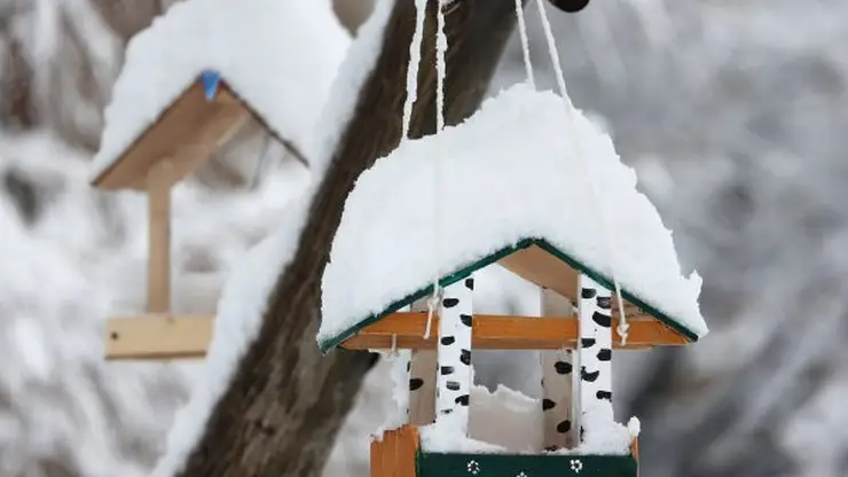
| pixel column 214, row 384 compared to the wooden plank near column 507, row 333, nearer | the wooden plank near column 507, row 333 |
| closer to camera (pixel column 287, row 405 vs pixel column 393, row 257) | pixel column 393, row 257 |
| straight-line distance pixel column 393, row 257 to the green painted roof trim near column 491, row 259 | 7 centimetres |
| the green painted roof trim near column 491, row 259 observed depth | 113 centimetres |
| depth at pixel column 453, row 359 | 115 centimetres |
| pixel column 287, row 405 to the wooden plank near column 507, row 333 dist | 54 centimetres |
